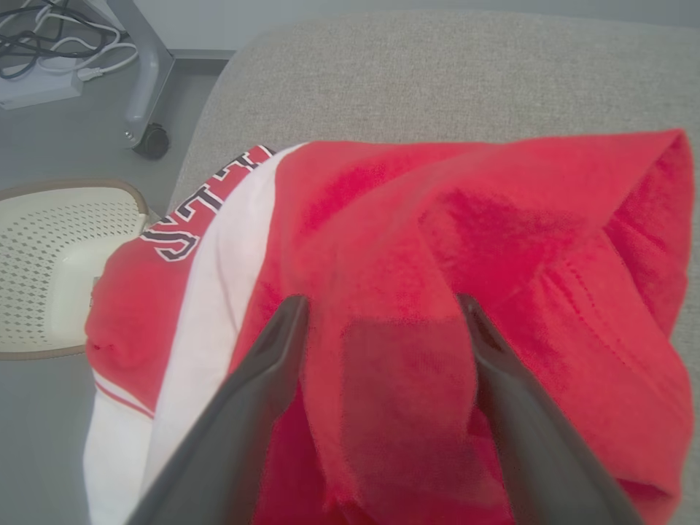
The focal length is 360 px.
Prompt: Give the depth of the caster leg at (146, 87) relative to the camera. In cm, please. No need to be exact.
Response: 65 centimeters from the camera.

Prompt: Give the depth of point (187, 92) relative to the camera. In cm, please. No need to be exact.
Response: 69 centimeters from the camera.

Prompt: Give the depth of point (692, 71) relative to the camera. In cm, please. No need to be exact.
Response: 22 centimeters from the camera.

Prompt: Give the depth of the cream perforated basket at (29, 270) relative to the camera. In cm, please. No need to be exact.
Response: 61 centimeters from the camera.

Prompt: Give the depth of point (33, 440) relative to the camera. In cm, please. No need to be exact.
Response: 57 centimeters from the camera.

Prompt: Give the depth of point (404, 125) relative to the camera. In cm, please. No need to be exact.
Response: 22 centimeters from the camera.

